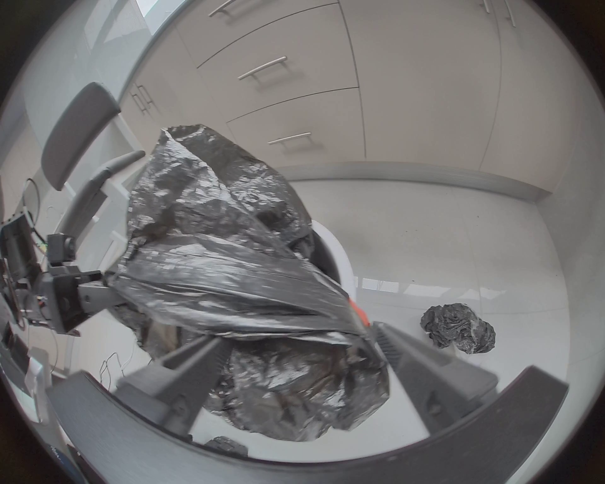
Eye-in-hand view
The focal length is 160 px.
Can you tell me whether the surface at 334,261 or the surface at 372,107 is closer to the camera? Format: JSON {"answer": "surface at 334,261"}
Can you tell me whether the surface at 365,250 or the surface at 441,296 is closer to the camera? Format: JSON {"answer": "surface at 441,296"}
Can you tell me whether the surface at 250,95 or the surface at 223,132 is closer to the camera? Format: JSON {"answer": "surface at 250,95"}
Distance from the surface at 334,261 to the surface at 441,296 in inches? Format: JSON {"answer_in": 13.3}
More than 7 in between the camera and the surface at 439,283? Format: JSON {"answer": true}
